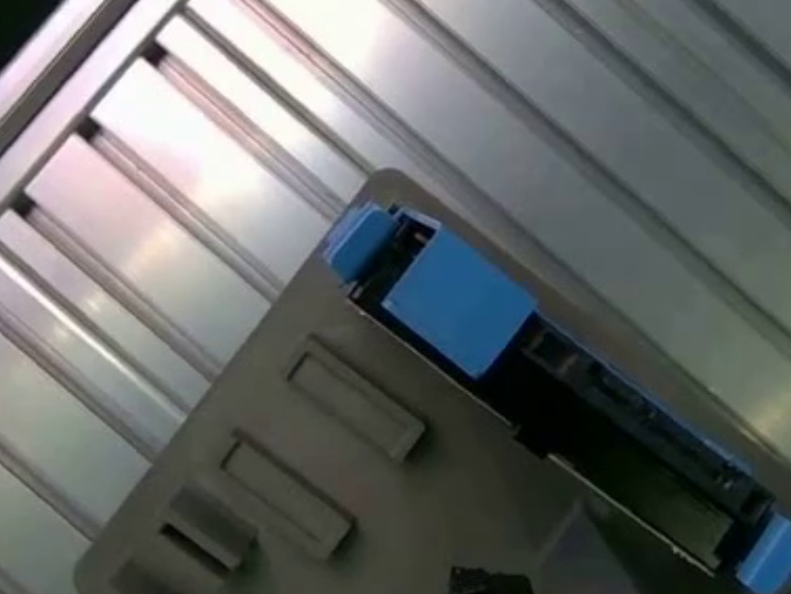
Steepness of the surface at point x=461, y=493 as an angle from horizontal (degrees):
1
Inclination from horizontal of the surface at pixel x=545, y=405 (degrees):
1
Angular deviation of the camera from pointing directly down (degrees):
3
